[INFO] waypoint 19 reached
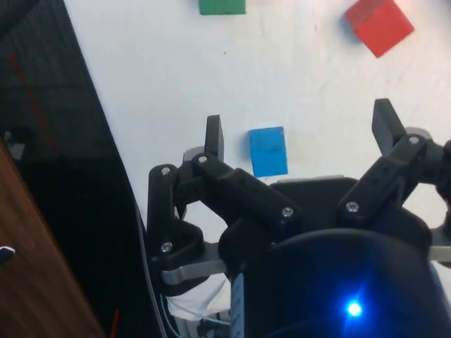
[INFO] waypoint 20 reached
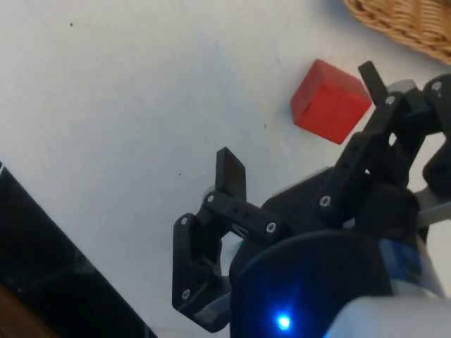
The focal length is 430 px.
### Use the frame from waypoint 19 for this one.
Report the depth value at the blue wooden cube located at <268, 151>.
Measured from the camera, the blue wooden cube located at <268, 151> is 58.8 cm away.

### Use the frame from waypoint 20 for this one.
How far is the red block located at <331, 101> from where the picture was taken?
The red block located at <331, 101> has a depth from the camera of 36.6 cm.

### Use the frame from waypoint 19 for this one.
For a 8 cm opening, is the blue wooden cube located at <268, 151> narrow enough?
yes

